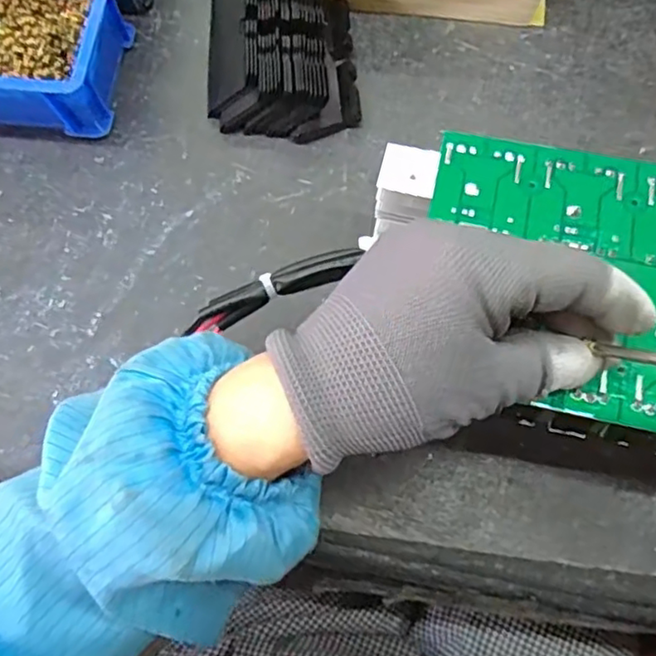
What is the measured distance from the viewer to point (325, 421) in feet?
0.693

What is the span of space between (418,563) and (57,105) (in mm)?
333

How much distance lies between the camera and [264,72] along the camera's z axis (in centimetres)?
38.6

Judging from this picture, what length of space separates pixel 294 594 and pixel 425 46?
0.415m

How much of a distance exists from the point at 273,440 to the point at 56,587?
108mm

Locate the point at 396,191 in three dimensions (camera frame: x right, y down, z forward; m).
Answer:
(0.033, -0.067, 0.303)

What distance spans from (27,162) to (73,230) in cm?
5.9

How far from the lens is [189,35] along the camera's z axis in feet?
1.424

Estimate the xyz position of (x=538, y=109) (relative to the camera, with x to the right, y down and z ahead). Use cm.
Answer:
(13.8, -14.3, 40.6)

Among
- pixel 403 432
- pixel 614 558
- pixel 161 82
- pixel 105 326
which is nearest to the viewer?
pixel 403 432

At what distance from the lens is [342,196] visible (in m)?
0.396

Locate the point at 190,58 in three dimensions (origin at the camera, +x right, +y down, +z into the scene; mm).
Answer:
(-96, -188, 428)

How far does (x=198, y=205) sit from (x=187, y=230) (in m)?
0.018

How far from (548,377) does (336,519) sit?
14.7 centimetres

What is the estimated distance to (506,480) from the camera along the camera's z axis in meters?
0.338

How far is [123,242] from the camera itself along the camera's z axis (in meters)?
0.387

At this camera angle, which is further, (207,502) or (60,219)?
(60,219)

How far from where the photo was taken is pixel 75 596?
0.815 ft

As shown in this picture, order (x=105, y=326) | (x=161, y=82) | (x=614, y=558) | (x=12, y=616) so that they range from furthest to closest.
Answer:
(x=161, y=82), (x=105, y=326), (x=614, y=558), (x=12, y=616)

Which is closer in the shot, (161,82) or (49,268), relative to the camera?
(49,268)

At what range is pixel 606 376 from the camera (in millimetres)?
265

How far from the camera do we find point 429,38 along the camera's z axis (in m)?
0.426

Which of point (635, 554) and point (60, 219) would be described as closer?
point (635, 554)
